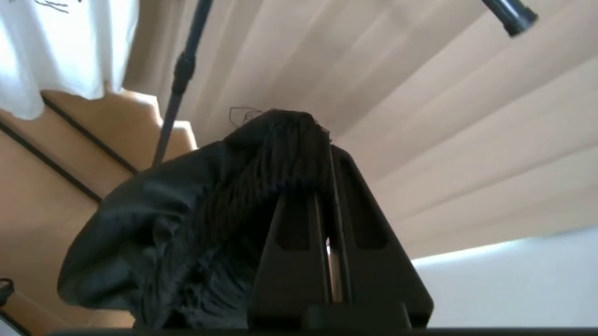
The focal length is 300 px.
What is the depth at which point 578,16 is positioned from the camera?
0.567 meters

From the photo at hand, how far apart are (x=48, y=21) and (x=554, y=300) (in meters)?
1.417

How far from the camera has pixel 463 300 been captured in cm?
98.2

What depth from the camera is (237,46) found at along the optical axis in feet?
3.016

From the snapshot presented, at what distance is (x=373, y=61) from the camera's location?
788 millimetres

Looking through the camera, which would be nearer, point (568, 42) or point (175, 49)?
point (568, 42)

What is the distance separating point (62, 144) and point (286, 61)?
0.911 meters

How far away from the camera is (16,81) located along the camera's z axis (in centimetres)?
74.1

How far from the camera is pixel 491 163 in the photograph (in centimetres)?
85.6

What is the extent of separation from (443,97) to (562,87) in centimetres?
24.0

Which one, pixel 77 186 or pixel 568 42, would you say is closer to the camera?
pixel 568 42

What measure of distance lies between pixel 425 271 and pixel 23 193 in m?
1.485

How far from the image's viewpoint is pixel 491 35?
25.17 inches

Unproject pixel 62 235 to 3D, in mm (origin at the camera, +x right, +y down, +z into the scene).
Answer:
(-808, 222, 1021)

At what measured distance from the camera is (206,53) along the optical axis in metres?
1.007

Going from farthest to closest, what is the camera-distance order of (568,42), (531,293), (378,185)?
1. (378,185)
2. (531,293)
3. (568,42)

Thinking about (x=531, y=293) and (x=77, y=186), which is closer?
(x=531, y=293)

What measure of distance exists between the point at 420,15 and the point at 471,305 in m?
0.868

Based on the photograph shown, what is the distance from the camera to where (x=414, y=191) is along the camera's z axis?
1.045m

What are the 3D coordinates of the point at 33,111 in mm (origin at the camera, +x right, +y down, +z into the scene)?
(-737, -165, 827)

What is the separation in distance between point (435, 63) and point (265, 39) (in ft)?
1.528

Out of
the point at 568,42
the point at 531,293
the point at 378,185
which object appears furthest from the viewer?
the point at 378,185

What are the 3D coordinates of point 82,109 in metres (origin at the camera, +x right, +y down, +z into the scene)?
(-0.869, -0.246, 1.203)
